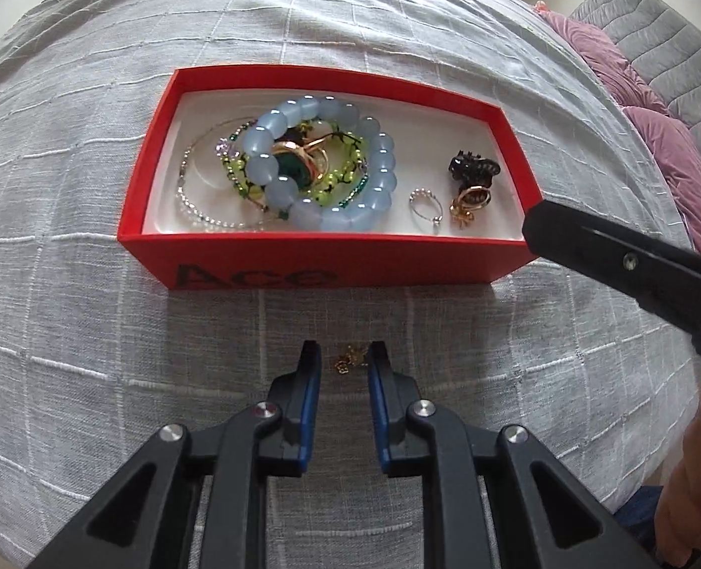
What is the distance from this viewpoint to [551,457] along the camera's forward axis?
5.4 cm

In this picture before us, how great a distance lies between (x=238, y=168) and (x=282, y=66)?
2.31 inches

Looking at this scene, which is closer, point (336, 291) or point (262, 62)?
point (336, 291)

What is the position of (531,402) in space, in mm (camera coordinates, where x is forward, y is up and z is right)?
(157, -74, 112)

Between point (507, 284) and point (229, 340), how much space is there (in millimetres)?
160

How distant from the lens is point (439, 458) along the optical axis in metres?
0.060

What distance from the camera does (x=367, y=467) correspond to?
12.5cm

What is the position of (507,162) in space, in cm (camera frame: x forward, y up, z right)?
(14.5, 6.7, 8.7)

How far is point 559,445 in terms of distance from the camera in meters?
0.152

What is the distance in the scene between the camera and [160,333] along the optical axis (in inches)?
4.72

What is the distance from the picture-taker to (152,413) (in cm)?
10.8

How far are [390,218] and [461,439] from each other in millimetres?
90

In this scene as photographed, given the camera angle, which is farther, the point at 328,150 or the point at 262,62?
the point at 262,62

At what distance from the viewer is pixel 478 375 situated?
154mm

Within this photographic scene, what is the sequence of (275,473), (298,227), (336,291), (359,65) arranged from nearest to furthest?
(275,473), (298,227), (336,291), (359,65)

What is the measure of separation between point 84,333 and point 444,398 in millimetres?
185

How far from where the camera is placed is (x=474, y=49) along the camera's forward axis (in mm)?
294

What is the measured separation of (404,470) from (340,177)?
10.8 cm

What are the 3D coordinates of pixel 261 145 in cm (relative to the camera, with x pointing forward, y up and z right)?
(9.9, 5.0, -3.2)

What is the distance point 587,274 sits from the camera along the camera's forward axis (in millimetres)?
71

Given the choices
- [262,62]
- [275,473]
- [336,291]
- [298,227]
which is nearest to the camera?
[275,473]

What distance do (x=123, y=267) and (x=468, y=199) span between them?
17.1cm
